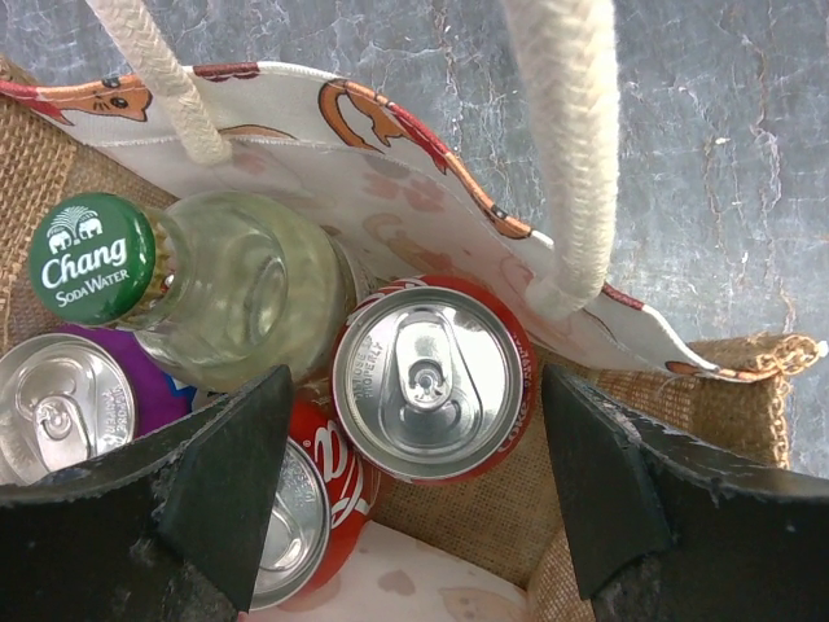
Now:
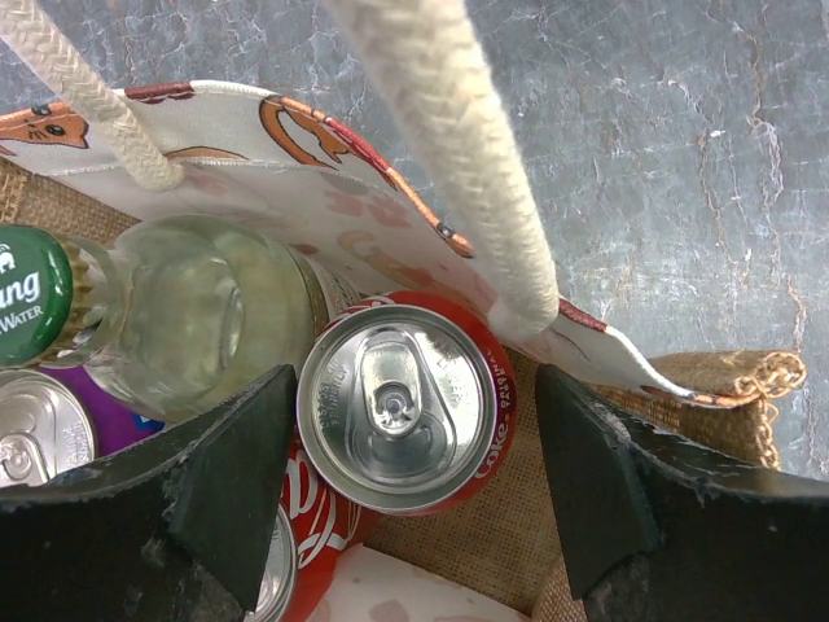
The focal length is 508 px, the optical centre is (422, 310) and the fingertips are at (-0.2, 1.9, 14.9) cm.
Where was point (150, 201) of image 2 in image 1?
[187, 177]
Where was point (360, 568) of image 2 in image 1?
[367, 540]
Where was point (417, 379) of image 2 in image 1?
[449, 357]
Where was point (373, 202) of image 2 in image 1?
[411, 186]
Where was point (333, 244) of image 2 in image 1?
[357, 226]
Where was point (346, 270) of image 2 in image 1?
[364, 253]
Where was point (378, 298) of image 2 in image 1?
[411, 280]
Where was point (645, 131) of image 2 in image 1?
[655, 134]
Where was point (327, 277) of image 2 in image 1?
[353, 259]
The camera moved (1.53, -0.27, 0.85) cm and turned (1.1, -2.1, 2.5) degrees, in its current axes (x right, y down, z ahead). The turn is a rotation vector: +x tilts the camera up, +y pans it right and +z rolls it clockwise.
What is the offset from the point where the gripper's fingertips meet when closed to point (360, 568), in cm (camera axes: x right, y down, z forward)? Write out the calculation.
Match in image 1: (367, 540)
Lens distortion: small
With the camera's turn undone = (367, 540) rotated by (-1.1, 2.1, -2.5) degrees = (396, 553)
Disparity in x = 396 - 360 = 36 px
Pixels from centre = 396 - 422 = -26 px
Depth = (focal length * move right - pixels from centre * move ahead) / disparity = (508 * 1.53 - (-26) * 0.85) / 36 = (777.24 - (-22.1)) / 36 = 799.34 / 36 = 22.2 cm
Right of the camera = (x - centre x) * depth / focal length = (360 - 422) * 22.2 / 508 = -2.7 cm
Down from the camera = (y - centre y) * depth / focal length = (568 - 310) * 22.2 / 508 = 11.3 cm
Offset = (right, down, depth) - fingertips = (-2.7, 11.3, 22.2) - (-0.2, 1.9, 14.9) = (-2.5, 9.4, 7.3) cm
If I closed now, would that point be between the fingertips? no
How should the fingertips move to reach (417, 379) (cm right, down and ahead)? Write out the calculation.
Match in image 1: (449, 357)
Lens distortion: small
With the camera's turn undone = (449, 357) rotated by (-1.1, 2.1, -2.5) degrees = (470, 365)
Disparity in x = 470 - 417 = 53 px
Pixels from centre = 470 - 422 = 48 px
Depth = (focal length * move right - pixels from centre * move ahead) / disparity = (508 * 1.53 - 48 * 0.85) / 53 = (777.24 - 40.8) / 53 = 736.44 / 53 = 13.9 cm
Right of the camera = (x - centre x) * depth / focal length = (417 - 422) * 13.9 / 508 = -0.1 cm
Down from the camera = (y - centre y) * depth / focal length = (379 - 310) * 13.9 / 508 = 1.9 cm
Offset = (right, down, depth) - fingertips = (-0.1, 1.9, 13.9) - (-0.2, 1.9, 14.9) = (0.1, 0.0, -1.0) cm
If I closed now, would that point be between the fingertips? yes
